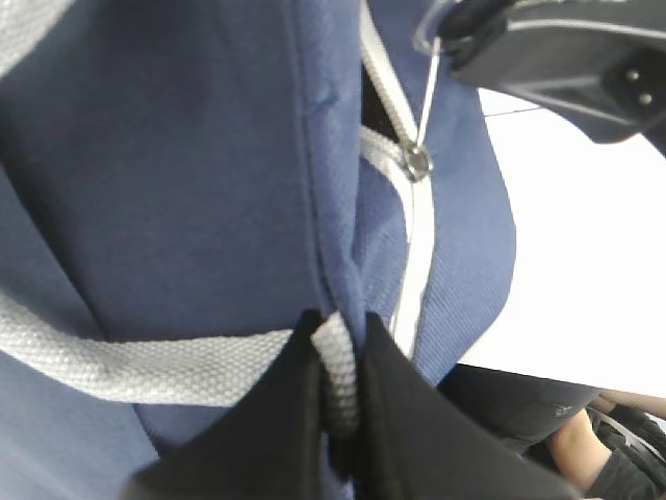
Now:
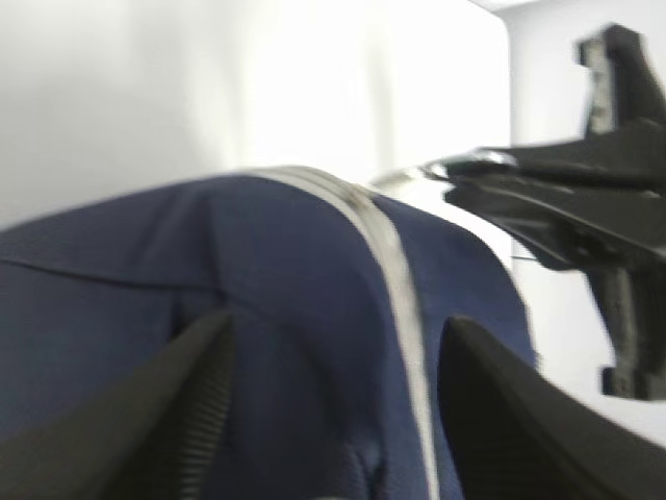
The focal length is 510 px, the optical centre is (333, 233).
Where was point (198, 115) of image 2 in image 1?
out of view
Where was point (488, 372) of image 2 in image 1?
on the gripper
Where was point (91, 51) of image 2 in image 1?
out of view
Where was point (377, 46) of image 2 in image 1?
out of view
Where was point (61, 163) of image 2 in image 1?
out of view
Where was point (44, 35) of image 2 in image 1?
out of view
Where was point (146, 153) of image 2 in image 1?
out of view
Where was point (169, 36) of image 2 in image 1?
out of view
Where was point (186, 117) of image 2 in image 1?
out of view
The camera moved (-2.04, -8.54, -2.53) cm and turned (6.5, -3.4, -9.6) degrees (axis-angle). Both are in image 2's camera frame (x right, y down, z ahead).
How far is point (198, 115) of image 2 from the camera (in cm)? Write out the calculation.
Match in image 1: out of view, so can't triangulate
Depth by eye ≈ 27.0 cm
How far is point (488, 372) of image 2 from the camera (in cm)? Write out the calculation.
Match in image 1: it moves with the camera, so can't triangulate
Depth by eye ≈ 9.6 cm
